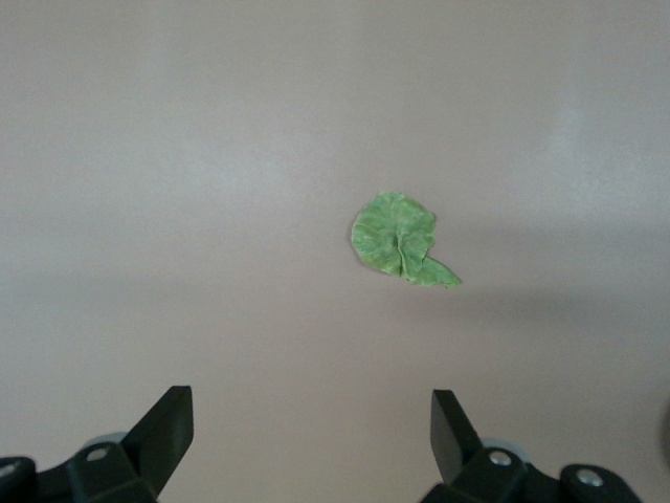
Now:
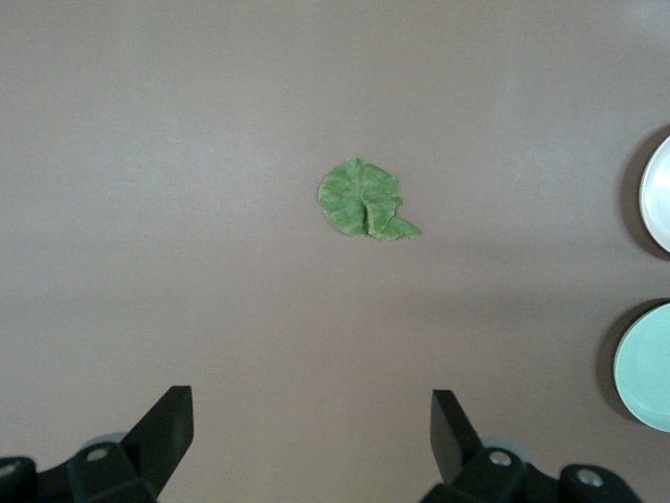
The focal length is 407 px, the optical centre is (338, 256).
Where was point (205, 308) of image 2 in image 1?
[222, 347]
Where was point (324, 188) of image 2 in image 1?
[357, 226]
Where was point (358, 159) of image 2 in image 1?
[393, 194]
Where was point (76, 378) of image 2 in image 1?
[87, 411]
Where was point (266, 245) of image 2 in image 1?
[290, 283]
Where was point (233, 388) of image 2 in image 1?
[249, 432]
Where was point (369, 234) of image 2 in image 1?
[402, 277]
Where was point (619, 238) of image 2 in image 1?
out of view
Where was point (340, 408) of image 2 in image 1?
[363, 461]
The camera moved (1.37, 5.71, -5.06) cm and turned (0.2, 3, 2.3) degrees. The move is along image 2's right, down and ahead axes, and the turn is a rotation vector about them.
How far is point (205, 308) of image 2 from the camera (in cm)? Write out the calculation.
Same point in image 1: (222, 347)
Lens distortion: small
Corrected for the turn = (222, 347) rotated by (-0.2, -3, -2.3) degrees = (202, 355)
Parallax in y = 355 - 308 = 47 px
Pixels from centre = 355 - 256 = 99 px
Depth = (focal length * move down - pixels from centre * move ahead) / parallax = (407 * 5.71 - 99 * (-5.06)) / 47 = (2323.97 - (-500.94)) / 47 = 2824.91 / 47 = 60.1 cm
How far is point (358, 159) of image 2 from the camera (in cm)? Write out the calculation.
Same point in image 1: (393, 194)
Lens distortion: small
Corrected for the turn = (393, 194) rotated by (-0.2, -3, -2.3) degrees = (369, 194)
Parallax in y = 194 - 159 = 35 px
Pixels from centre = 194 - 256 = -62 px
Depth = (focal length * move down - pixels from centre * move ahead) / parallax = (407 * 5.71 - (-62) * (-5.06)) / 35 = (2323.97 - 313.72) / 35 = 2010.25 / 35 = 57.4 cm
